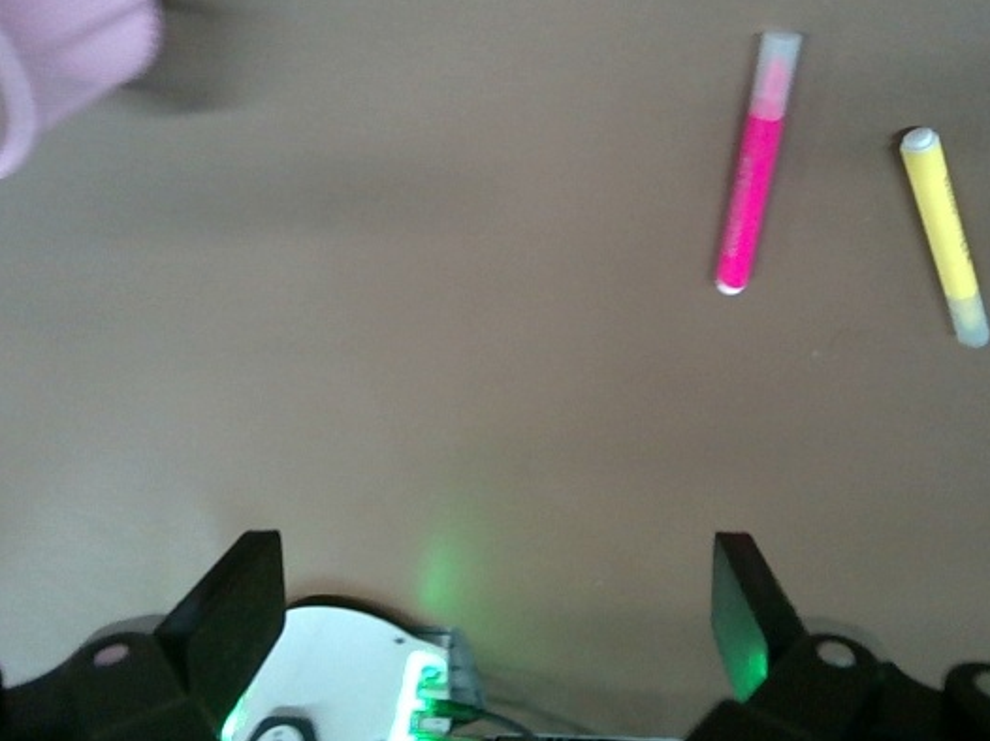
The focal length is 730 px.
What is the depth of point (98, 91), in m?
0.304
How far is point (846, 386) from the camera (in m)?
0.424
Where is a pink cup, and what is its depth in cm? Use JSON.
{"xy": [46, 2], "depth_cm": 26.5}
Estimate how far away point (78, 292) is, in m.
0.432
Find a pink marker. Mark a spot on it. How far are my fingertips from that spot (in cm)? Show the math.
Where the fingertips would meet: pixel (498, 577), depth ~ 16.4 cm
Pink marker: pixel (778, 47), depth ~ 31.3 cm
Ahead = object depth - fingertip depth = 31.3 - 16.4 = 14.9 cm
Right of the fingertips ~ 11.1 cm
Down from the fingertips ~ -17.1 cm
Distance = sqrt(ahead**2 + right**2 + down**2) = sqrt(14.9**2 + 11.1**2 + (-17.1)**2) = 25.3 cm
